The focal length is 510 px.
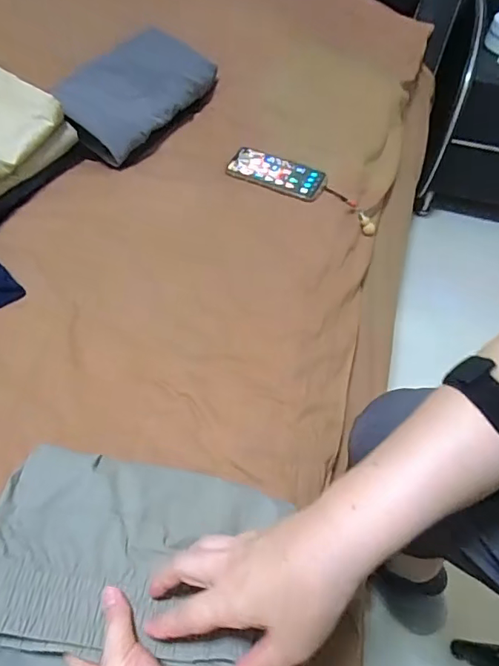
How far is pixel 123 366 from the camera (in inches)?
22.66

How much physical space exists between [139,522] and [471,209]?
143.7 cm

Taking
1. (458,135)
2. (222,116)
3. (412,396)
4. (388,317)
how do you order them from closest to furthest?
(412,396)
(222,116)
(458,135)
(388,317)

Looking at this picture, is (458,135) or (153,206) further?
(458,135)

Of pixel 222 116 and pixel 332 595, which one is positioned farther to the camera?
pixel 222 116

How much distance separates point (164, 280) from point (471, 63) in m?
1.103

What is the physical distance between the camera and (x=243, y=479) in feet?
1.725

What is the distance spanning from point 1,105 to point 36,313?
32.5cm

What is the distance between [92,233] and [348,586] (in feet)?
1.805

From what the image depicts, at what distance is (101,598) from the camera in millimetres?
395

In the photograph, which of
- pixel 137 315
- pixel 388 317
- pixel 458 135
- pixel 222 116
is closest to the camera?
pixel 137 315

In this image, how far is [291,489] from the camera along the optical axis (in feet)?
1.772

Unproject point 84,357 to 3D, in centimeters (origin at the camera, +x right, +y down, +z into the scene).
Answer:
(-19.1, 2.9, 58.0)

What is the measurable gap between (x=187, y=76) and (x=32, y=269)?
45.0 centimetres

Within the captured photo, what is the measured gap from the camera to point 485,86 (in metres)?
1.321

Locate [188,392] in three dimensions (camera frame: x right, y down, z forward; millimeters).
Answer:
(-69, 67, 567)

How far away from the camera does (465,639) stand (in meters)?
0.823

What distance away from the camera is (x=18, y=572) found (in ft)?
1.297

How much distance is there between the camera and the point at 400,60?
4.278 ft

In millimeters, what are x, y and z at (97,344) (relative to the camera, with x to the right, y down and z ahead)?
(-180, 14, 590)

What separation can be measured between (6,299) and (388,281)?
124.8 centimetres

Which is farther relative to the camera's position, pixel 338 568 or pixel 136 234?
pixel 136 234

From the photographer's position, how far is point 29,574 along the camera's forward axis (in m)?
0.395
